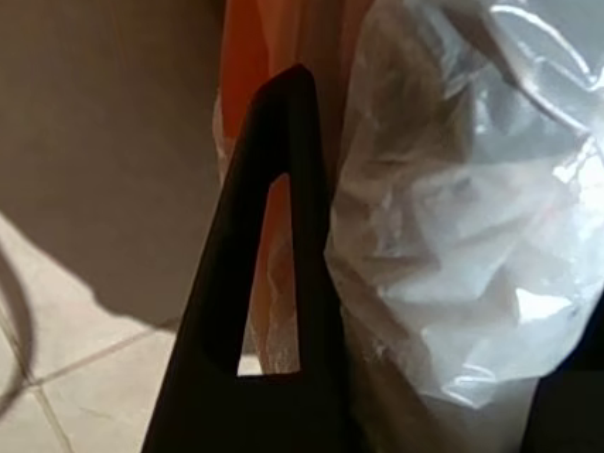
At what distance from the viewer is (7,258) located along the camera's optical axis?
339 mm

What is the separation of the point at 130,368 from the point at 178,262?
4.8 centimetres

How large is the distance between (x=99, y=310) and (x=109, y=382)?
0.106ft

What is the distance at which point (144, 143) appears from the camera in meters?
0.34

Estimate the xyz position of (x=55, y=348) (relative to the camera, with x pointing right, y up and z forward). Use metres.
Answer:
(-0.096, -0.046, 0.360)

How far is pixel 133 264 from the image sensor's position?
35.9cm

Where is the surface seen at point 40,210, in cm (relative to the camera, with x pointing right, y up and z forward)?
(-9.7, 0.6, 33.6)

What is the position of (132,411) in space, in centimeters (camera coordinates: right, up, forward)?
(-7.1, -7.4, 38.4)

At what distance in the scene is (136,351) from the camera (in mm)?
374

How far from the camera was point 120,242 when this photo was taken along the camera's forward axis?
0.35m

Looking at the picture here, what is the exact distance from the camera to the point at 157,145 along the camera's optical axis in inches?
13.55

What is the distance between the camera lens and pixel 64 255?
347 millimetres

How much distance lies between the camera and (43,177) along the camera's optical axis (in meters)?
0.33

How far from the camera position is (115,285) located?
35.9 centimetres
